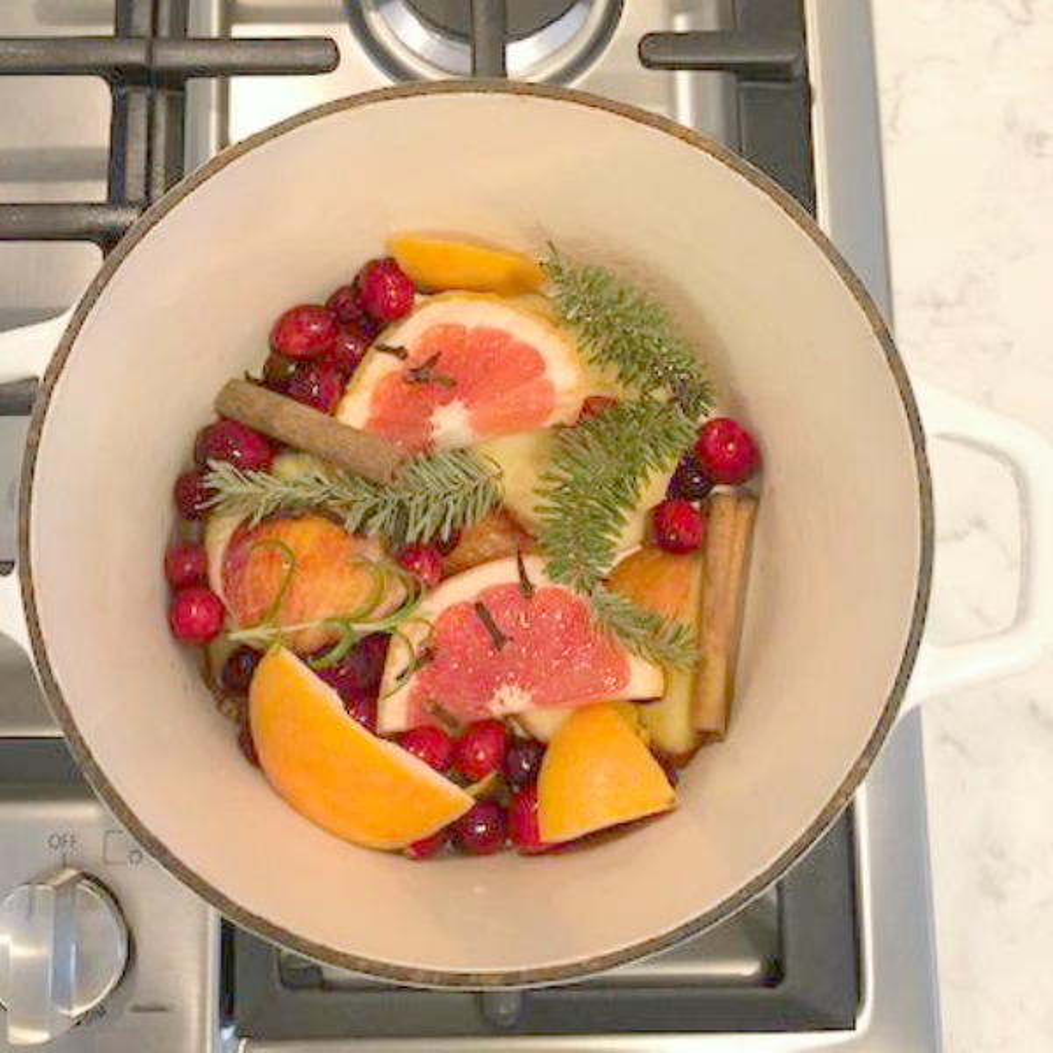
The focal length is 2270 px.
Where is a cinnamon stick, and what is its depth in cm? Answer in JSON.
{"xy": [722, 608], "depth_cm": 69.7}
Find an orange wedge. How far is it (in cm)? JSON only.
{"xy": [343, 762], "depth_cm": 65.9}
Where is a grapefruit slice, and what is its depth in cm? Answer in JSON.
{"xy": [504, 651], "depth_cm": 68.6}
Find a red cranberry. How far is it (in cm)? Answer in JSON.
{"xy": [234, 446], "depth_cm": 70.2}
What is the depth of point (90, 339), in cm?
63.5
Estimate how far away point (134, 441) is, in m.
0.680
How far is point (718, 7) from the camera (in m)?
0.747
